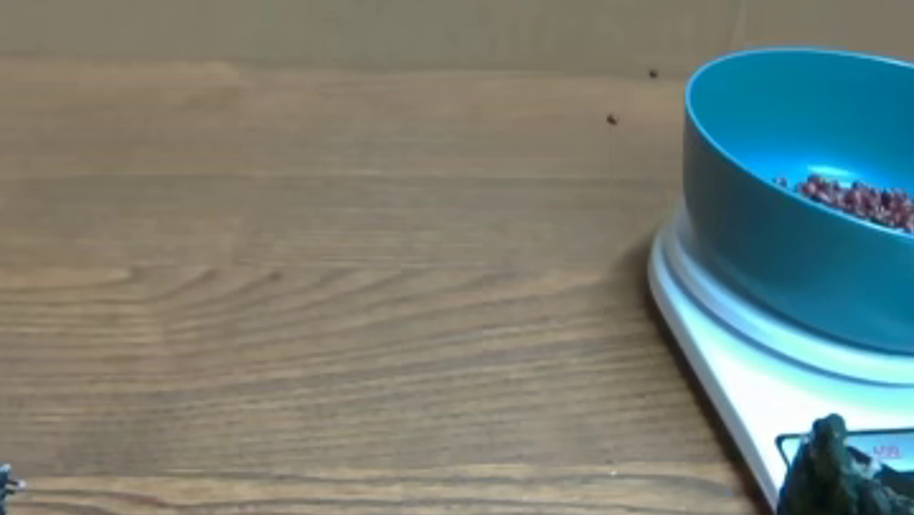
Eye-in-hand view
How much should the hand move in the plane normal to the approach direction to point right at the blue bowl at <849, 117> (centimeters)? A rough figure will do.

Right: 22 cm; down: 8 cm.

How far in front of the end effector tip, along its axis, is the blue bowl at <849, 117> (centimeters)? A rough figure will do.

31 cm.

